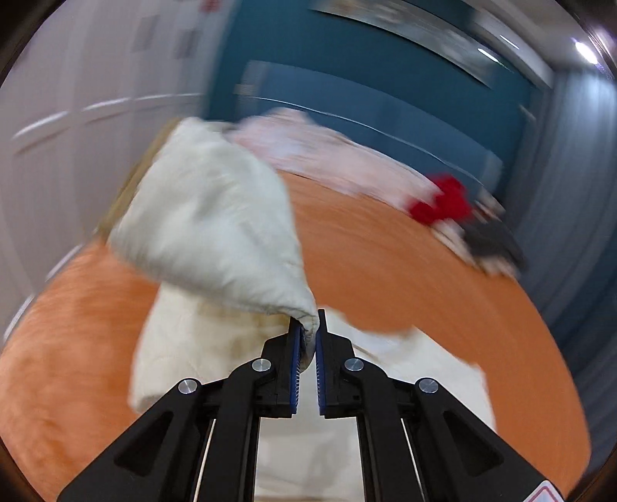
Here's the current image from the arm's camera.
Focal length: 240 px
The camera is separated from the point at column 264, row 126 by 114.4 centimeters.
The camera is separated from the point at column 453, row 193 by 116.2 centimeters.
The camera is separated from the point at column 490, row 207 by 158.8 centimeters.
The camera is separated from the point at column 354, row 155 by 116.9 centimeters.
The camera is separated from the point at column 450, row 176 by 132.5 centimeters.
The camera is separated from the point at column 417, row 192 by 117.8 centimeters.
